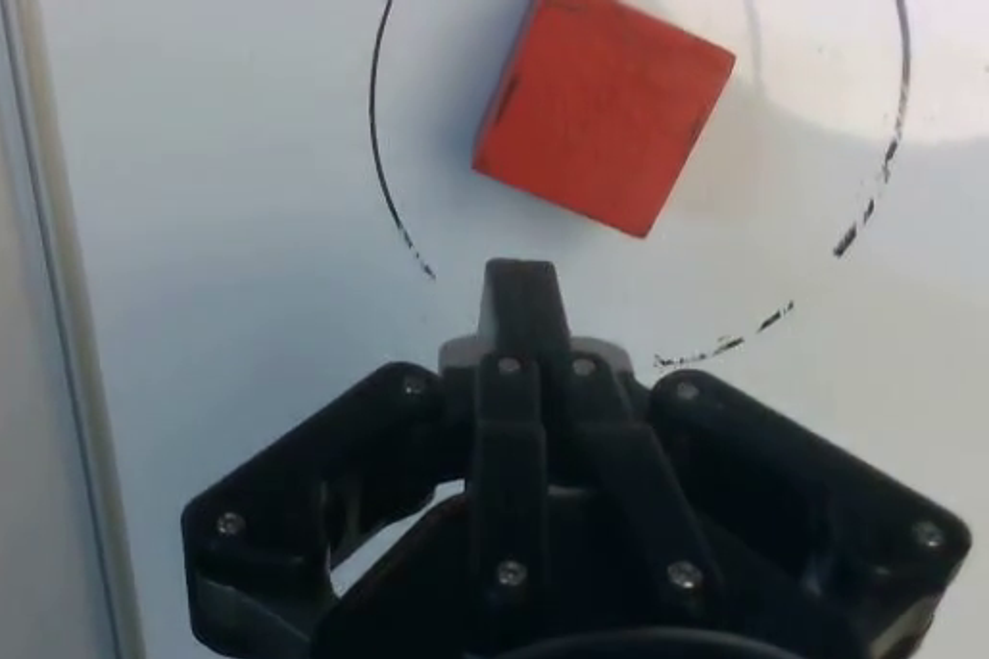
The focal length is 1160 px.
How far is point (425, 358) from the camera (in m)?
0.381
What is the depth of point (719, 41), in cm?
33.3
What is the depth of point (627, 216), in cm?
32.6
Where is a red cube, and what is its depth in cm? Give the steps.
Position in the image: (609, 91)
Edges: (506, 69), (692, 146)
Span in pixels = sqrt((692 - 506)**2 + (146 - 69)**2) = 201 px
Real span ~ 5.4 cm
Distance = focal length * real span / span in pixels = 1160 * 5.4 / 201 = 31.2 cm
